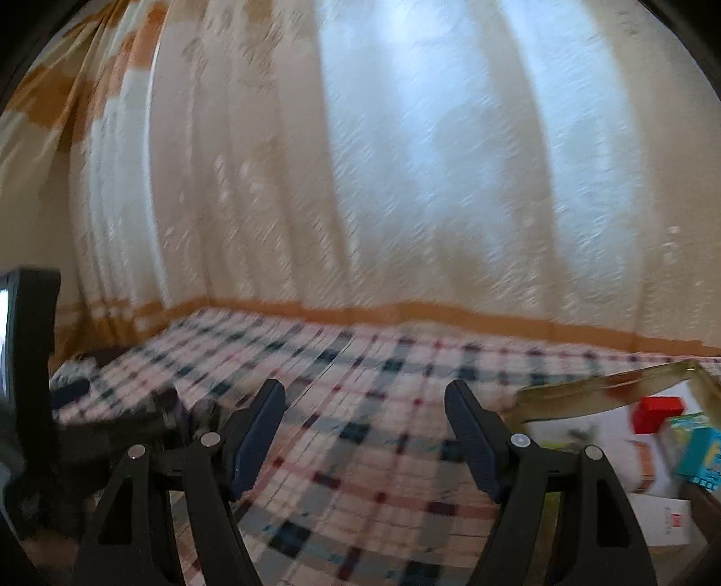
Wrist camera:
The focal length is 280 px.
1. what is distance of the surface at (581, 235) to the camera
245 mm
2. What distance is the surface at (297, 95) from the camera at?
277 mm
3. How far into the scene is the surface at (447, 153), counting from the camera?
291 mm
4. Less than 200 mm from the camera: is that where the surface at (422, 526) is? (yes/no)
Yes
